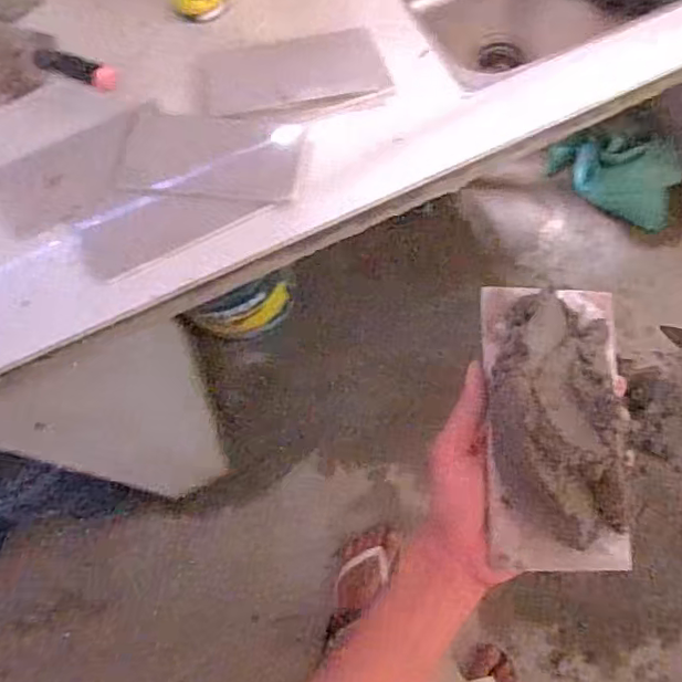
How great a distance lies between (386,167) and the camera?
28.92 inches

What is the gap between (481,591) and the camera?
43.1cm

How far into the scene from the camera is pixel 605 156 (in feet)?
4.832

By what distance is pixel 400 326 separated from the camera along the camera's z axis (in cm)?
173.2

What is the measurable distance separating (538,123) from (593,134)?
83.6cm

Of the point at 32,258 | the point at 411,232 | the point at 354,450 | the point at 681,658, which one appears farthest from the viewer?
the point at 411,232

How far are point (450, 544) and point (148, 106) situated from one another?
1.958 ft

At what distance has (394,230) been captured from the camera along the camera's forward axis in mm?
1709

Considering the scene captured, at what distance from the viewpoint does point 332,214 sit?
731 millimetres

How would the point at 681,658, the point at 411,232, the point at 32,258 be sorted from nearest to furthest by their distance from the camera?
the point at 32,258 < the point at 681,658 < the point at 411,232

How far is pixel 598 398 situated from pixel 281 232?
427 millimetres

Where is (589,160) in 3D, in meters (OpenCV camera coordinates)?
(0.635, -0.459, 1.492)

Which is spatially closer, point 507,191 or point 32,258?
point 32,258

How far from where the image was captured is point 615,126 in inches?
56.14

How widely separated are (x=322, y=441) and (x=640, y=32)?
1.086m

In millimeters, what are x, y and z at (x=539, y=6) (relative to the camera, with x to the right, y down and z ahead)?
(369, -619, 1077)

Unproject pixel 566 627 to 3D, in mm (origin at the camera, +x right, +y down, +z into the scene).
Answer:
(469, 584, 1272)

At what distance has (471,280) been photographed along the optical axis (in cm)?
170.5

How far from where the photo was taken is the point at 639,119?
55.15 inches

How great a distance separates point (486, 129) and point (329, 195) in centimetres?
22.1

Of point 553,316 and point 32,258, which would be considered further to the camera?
point 32,258

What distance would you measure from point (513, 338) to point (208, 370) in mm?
1124
